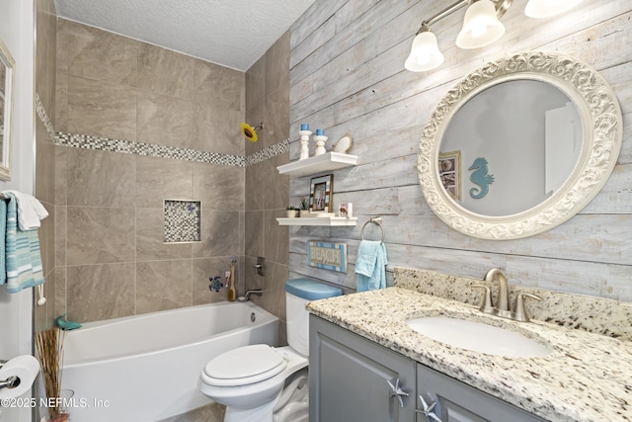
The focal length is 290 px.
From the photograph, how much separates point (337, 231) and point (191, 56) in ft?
7.36

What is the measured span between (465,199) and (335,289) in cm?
91

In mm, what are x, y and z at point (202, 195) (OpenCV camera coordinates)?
(-1092, -153, 2773)

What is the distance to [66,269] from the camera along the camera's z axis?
2.18 meters

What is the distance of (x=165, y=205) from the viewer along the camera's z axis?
2.60 meters

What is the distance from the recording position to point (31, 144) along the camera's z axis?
52.3 inches

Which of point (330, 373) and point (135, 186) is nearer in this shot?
point (330, 373)

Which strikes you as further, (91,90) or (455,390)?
(91,90)

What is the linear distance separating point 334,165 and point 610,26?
116 centimetres

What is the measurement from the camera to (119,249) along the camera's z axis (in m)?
2.38

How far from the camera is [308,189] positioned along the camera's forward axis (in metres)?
2.05

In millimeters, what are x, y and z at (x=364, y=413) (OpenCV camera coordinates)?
(150, 621, 881)

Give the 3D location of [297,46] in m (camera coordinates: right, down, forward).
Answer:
(-0.14, -1.25, 2.20)

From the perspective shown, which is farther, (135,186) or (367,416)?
(135,186)

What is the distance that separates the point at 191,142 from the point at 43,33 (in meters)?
1.22

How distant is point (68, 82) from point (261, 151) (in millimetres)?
1521

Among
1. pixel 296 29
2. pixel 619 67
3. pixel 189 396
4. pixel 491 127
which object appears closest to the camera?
pixel 619 67

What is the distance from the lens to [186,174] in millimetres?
2682

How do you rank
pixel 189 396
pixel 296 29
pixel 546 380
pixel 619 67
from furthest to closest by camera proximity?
pixel 296 29 → pixel 189 396 → pixel 619 67 → pixel 546 380

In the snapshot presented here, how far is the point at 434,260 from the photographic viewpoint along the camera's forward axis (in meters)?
1.25

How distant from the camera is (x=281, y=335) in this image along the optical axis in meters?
2.30

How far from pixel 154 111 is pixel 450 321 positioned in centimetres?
274

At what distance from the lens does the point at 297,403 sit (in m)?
1.58
